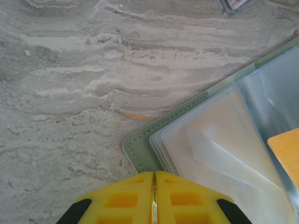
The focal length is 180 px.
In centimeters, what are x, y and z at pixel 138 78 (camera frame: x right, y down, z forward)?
(-0.7, -1.8, 9.9)

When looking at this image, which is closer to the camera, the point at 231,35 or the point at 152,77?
the point at 152,77

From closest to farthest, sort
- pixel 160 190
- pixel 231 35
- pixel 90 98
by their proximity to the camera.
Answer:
pixel 160 190, pixel 90 98, pixel 231 35

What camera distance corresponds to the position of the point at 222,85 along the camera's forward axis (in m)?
0.116

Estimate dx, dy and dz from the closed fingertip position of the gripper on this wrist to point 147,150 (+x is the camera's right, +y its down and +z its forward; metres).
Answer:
(-0.003, -0.015, 0.001)

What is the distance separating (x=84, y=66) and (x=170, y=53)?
0.048m

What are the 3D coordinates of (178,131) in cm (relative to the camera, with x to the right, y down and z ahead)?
(1.4, 1.0, 9.3)

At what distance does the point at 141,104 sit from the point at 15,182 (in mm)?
67

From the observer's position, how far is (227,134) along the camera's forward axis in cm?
10.2

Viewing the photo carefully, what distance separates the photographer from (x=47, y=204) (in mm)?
81

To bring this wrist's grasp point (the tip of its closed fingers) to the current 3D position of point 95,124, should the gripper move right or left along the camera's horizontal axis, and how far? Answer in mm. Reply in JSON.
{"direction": "left", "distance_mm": 29}

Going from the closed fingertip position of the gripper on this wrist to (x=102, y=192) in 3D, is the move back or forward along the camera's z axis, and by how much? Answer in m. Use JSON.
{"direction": "back", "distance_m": 0.025}

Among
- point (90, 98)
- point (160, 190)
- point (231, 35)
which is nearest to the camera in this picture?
point (160, 190)

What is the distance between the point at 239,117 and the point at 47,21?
11.3 cm

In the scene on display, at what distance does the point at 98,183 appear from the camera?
0.089 m

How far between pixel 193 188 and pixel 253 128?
0.062 metres

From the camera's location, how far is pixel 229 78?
0.389 ft

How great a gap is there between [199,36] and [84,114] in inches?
3.27

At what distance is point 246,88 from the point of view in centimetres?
11.4

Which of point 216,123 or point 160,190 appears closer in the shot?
point 160,190

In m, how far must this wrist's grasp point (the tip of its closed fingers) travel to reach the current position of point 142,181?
0.018

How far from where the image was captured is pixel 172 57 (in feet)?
0.351

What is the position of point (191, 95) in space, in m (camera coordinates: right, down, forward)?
(0.024, -0.010, 0.109)

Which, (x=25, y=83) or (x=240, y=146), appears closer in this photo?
(x=25, y=83)

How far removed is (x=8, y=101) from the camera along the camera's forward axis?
0.080 metres

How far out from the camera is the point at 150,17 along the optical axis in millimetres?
105
